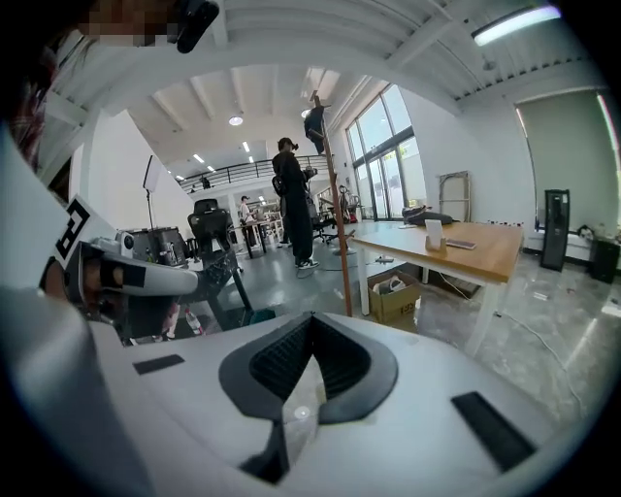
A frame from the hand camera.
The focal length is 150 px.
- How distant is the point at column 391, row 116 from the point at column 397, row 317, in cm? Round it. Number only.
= 540
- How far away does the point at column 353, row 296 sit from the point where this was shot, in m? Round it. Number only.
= 1.39
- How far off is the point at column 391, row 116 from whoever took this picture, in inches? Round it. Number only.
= 133
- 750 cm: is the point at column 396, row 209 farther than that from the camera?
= No
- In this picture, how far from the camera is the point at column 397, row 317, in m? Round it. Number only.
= 1.13
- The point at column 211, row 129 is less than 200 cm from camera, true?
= No
